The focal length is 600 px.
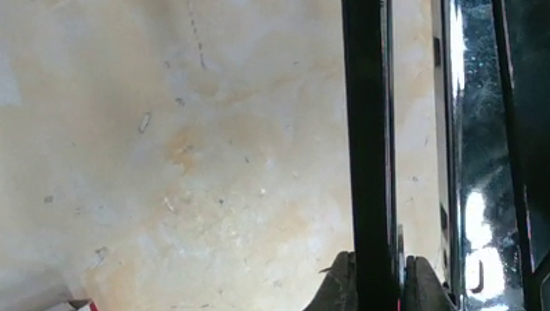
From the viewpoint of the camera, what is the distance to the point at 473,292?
116 millimetres

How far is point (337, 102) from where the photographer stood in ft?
0.753

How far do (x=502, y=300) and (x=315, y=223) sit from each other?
118mm

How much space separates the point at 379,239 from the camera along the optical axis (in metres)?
0.111

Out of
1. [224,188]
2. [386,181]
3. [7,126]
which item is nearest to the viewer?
[386,181]

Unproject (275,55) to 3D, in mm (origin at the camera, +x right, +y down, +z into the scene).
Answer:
(1, -34, 214)

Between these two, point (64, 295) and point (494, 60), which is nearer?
point (494, 60)

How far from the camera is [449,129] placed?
0.379 feet

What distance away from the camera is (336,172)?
0.763 ft

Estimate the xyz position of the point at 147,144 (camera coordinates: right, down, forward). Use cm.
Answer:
(-3.8, -0.3, 19.5)

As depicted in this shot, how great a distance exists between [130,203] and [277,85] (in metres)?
0.064

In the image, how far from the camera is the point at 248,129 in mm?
211

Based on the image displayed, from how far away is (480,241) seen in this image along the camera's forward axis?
11.6 centimetres

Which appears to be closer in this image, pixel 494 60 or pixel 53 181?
pixel 494 60

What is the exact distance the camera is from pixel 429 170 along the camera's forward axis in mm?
258

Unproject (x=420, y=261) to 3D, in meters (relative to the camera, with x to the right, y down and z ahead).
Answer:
(0.034, 0.025, 0.135)

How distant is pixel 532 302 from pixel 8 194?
0.140 meters

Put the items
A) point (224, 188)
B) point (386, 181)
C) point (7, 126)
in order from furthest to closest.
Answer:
point (224, 188)
point (7, 126)
point (386, 181)

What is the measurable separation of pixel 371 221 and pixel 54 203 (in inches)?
4.22

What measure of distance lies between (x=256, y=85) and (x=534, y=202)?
0.120 metres

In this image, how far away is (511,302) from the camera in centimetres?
11.6

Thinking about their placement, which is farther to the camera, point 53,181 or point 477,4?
point 53,181
